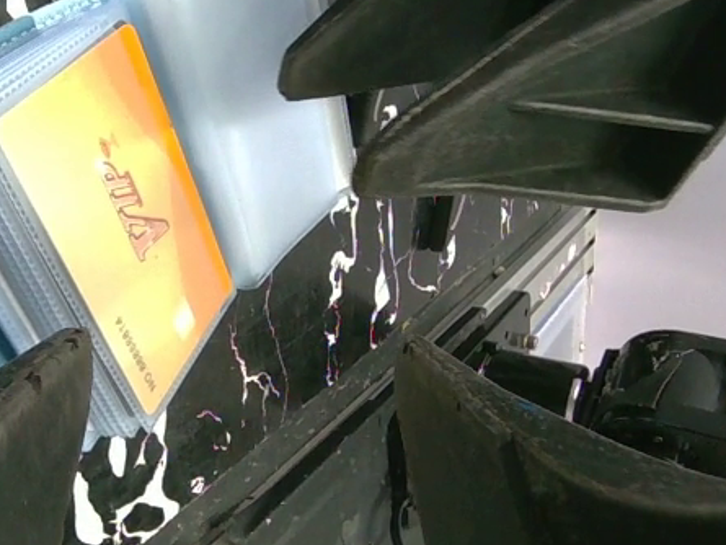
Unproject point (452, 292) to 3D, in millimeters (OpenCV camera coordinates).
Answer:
(49, 11, 414)

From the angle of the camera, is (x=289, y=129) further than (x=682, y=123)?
Yes

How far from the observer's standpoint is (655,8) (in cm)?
14.5

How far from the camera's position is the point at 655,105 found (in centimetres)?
17.1

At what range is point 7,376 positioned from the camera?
0.11m

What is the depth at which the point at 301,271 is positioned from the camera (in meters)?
0.27

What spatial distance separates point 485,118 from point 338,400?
186 millimetres

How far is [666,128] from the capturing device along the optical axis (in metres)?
0.17

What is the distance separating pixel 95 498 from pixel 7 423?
11.3 cm

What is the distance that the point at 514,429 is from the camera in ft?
0.32

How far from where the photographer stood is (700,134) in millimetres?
175

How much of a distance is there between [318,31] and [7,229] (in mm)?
86

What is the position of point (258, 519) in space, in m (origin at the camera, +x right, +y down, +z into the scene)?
(-0.041, 0.097, 0.275)

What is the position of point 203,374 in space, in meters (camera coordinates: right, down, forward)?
(-0.053, 0.034, 0.228)

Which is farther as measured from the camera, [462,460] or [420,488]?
[420,488]

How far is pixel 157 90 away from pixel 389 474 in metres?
0.26

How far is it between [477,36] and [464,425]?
0.414ft

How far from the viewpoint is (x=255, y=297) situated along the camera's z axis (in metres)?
0.25

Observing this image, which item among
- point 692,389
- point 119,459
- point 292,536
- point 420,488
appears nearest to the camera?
point 420,488

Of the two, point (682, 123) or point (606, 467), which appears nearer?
point (606, 467)

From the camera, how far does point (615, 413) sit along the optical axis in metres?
0.38

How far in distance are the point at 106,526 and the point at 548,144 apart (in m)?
0.16

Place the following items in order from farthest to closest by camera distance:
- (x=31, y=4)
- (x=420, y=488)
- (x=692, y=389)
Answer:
(x=692, y=389) > (x=31, y=4) > (x=420, y=488)
